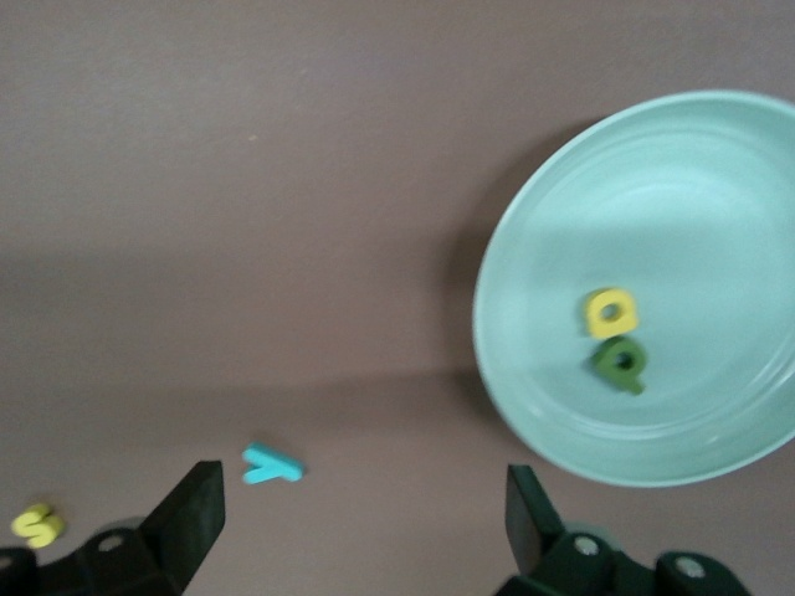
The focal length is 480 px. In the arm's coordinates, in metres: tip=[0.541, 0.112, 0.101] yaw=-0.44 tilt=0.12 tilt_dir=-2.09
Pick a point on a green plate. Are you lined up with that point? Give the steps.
Green plate: pixel (697, 186)
Spot straight below the gripper: (381, 362)
Offset right in the image: about 0.158 m
Offset up in the image: about 0.094 m
Image right, in the arm's axes = (cos(yaw), sin(yaw)) = (cos(-0.44), sin(-0.44)) = (0.905, -0.426)
Image up, in the arm's axes = (-sin(yaw), cos(yaw)) = (0.426, 0.905)
Move = offset right * image right + offset up * image up = 0.158 * (0.905, -0.426) + 0.094 * (0.426, 0.905) = (0.183, 0.018) m
New position = tip + move = (0.541, 0.112) + (0.183, 0.018) = (0.724, 0.130) m
Length of the move = sqrt(0.183^2 + 0.018^2) = 0.184 m
Lined up (within 0.02 m)? 0.184 >= 0.02, so no
